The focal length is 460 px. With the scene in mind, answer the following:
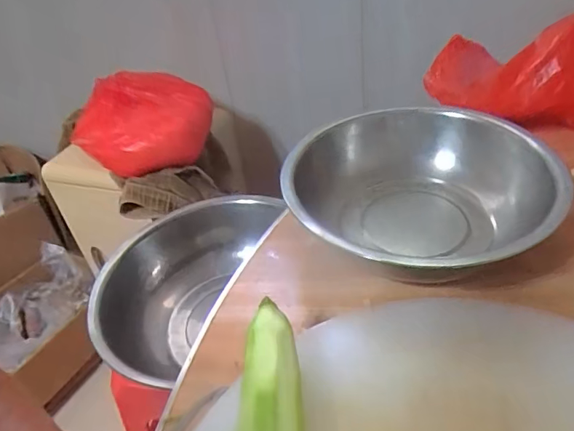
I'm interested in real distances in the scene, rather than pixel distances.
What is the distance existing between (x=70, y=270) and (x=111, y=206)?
21.8 cm

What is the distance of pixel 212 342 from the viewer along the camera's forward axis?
1.429 ft

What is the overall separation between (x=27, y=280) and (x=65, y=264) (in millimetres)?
105

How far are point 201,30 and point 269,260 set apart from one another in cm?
52.8

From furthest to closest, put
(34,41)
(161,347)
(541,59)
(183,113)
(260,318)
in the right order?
(34,41)
(183,113)
(161,347)
(541,59)
(260,318)

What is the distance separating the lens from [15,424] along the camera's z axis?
326 millimetres

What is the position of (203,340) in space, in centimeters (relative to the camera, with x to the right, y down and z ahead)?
(-7.8, 11.7, 44.0)

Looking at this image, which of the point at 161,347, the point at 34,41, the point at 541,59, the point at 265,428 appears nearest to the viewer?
the point at 265,428

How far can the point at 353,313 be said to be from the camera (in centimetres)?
41.1

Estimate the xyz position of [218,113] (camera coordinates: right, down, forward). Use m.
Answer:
(-0.155, -0.232, 1.058)

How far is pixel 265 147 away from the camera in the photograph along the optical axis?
1084 mm

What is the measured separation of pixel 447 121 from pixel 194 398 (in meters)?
0.411

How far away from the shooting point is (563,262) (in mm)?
451

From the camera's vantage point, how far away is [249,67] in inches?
32.29

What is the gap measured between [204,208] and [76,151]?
38.4 centimetres

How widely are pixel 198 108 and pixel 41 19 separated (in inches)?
22.60

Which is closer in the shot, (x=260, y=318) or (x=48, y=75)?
(x=260, y=318)

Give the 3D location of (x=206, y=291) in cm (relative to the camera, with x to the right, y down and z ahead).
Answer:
(-14.3, 13.6, 84.1)

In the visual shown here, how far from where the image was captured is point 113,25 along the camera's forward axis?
1050 millimetres

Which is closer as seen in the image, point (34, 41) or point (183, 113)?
point (183, 113)

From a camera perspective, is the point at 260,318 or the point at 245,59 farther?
the point at 245,59

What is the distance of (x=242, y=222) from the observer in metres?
0.840

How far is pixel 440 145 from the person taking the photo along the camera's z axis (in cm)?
55.4
